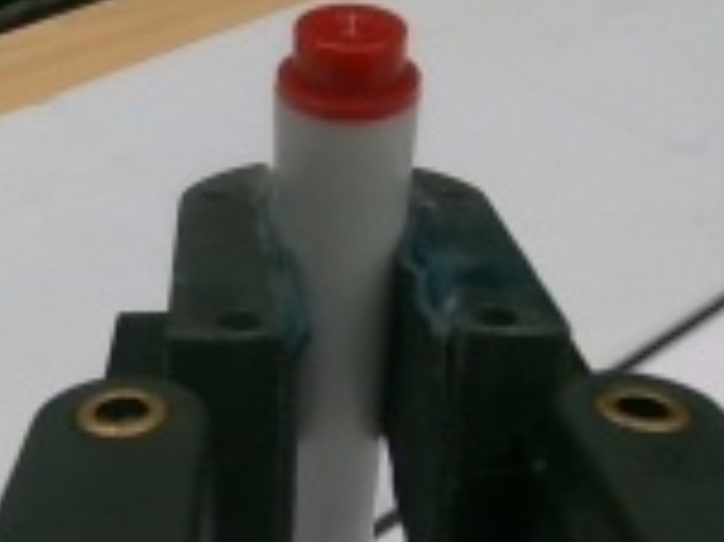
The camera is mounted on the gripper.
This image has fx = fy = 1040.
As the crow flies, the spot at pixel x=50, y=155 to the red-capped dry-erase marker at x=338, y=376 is 22.6 centimeters.
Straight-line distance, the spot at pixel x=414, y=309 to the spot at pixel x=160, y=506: 3.5 centimeters.
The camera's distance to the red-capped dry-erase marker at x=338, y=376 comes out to 10.2 centimeters.
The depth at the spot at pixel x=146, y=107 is 32.6 centimeters.
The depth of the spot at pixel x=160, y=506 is 6.6 centimeters.
